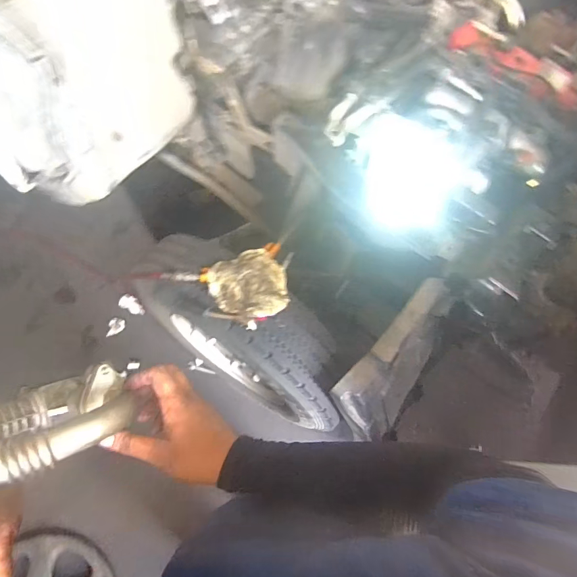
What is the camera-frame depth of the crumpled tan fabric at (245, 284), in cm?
84.3
